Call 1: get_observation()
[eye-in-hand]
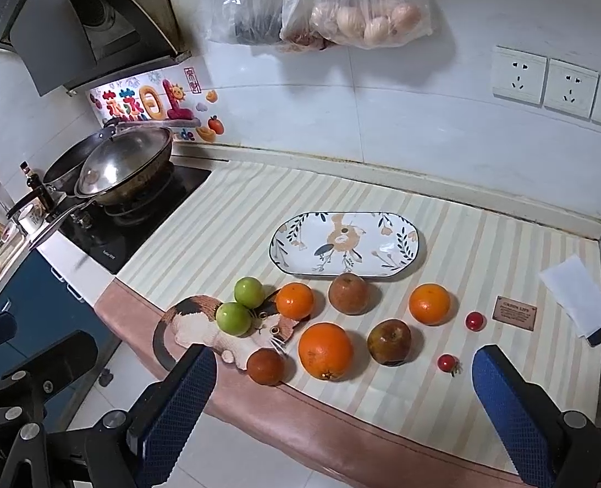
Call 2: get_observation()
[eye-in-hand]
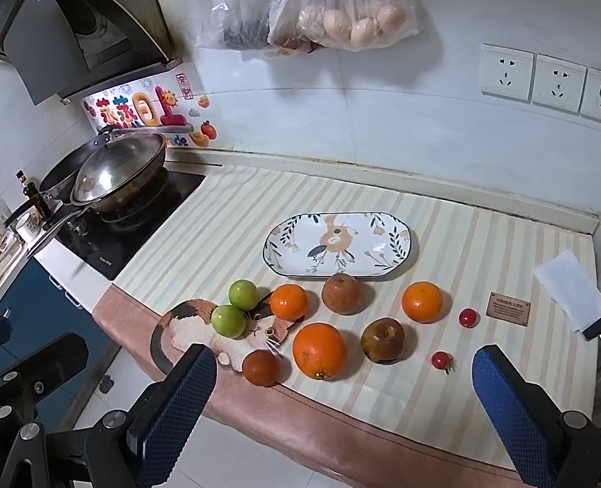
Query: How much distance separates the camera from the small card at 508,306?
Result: 472 mm
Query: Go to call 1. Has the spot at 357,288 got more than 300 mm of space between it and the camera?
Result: yes
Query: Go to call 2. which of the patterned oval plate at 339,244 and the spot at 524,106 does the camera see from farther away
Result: the patterned oval plate at 339,244
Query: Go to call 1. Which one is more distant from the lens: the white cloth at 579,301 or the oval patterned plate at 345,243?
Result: the oval patterned plate
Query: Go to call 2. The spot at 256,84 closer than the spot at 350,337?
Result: no
